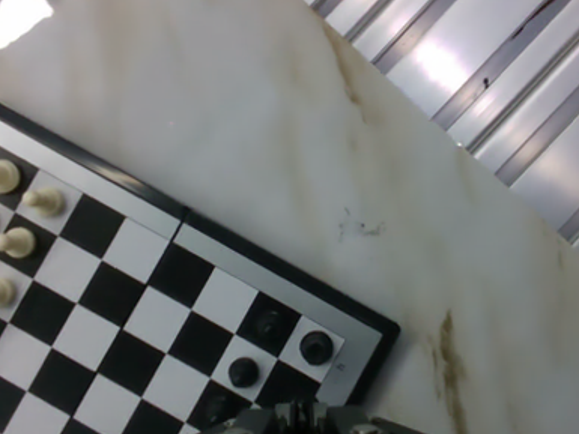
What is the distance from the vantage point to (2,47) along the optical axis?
13.02 inches

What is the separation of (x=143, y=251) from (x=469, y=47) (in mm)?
181

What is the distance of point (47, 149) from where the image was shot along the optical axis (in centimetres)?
31.3

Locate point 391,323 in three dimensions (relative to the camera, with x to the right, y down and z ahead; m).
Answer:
(0.046, 0.048, 0.305)

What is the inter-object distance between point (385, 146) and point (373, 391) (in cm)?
11.6

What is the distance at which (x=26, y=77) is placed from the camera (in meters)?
0.33

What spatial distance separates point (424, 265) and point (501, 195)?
4.9 centimetres

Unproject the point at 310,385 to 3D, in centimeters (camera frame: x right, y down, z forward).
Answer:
(0.9, 7.5, 30.2)

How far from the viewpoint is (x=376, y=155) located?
12.64 inches

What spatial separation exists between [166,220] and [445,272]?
132mm

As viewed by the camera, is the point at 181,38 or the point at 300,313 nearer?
the point at 300,313

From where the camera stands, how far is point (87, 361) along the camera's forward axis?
30.8 centimetres

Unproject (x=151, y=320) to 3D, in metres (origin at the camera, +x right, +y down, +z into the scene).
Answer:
(-0.062, 0.047, 0.307)

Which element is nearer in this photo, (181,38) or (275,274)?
(275,274)

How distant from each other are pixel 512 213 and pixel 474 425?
0.10m

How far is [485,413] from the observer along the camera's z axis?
0.31 metres

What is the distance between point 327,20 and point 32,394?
220 millimetres

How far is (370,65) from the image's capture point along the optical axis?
0.32 metres

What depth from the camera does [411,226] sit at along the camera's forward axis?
0.32 metres

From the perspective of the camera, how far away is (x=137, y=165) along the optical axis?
0.33 metres
